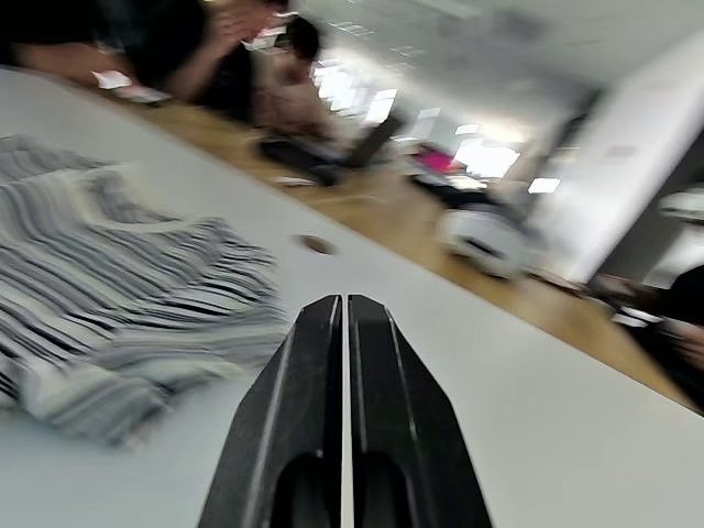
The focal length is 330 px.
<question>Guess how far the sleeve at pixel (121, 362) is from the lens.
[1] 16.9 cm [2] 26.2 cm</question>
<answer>[1] 16.9 cm</answer>
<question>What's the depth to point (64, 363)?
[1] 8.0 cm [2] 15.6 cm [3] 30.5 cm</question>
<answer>[2] 15.6 cm</answer>
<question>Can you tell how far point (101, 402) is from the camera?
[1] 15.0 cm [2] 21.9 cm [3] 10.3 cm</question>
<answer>[1] 15.0 cm</answer>
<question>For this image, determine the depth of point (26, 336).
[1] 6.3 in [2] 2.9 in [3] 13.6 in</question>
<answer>[1] 6.3 in</answer>
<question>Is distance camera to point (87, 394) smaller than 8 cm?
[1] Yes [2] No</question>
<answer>[2] No</answer>
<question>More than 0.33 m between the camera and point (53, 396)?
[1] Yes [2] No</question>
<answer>[2] No</answer>
